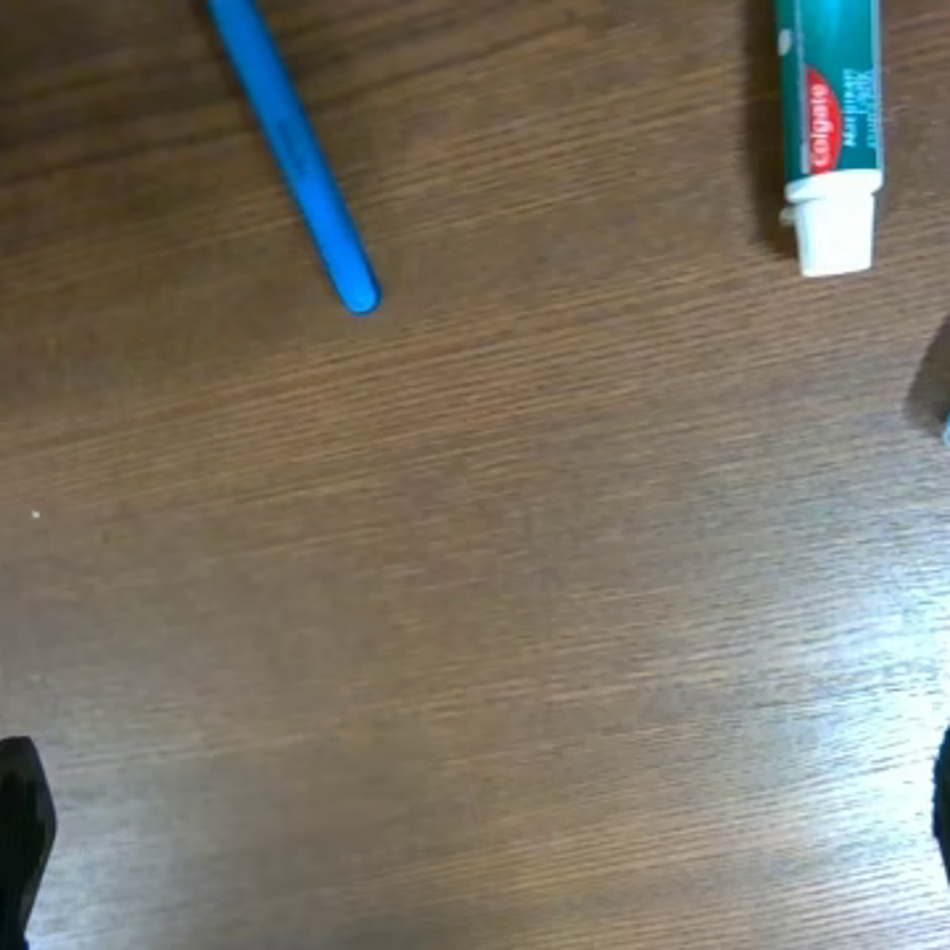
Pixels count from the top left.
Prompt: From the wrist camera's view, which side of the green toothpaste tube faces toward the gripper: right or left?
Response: left

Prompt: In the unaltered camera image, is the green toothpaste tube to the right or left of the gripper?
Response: right

